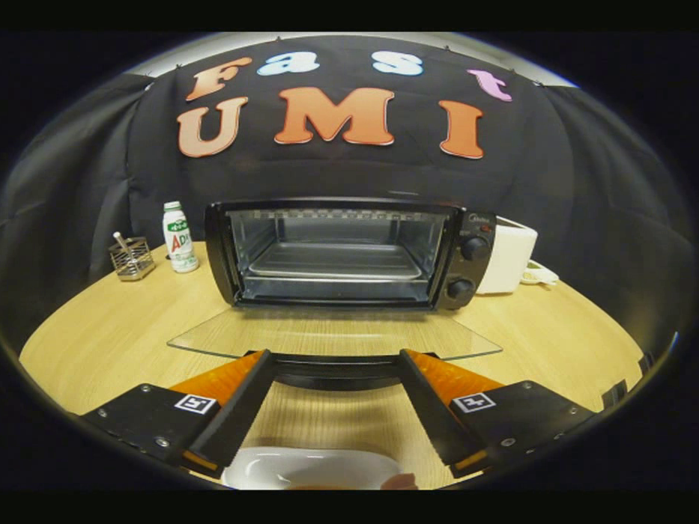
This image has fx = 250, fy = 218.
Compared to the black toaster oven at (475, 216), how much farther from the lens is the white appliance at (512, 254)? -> 0.090 meters
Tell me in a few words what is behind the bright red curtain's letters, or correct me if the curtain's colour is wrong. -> The curtain is black, not red.
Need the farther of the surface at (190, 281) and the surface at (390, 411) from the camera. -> the surface at (190, 281)
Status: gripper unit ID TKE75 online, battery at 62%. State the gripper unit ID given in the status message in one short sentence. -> The gripper unit ID is TKE75.
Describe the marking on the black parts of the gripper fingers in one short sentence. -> Each one has a square black-and-white marker tag on it.
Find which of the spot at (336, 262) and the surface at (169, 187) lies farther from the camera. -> the surface at (169, 187)
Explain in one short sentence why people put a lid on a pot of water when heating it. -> A lid traps heat and steam, so the water boils sooner.
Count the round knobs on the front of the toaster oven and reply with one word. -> Two
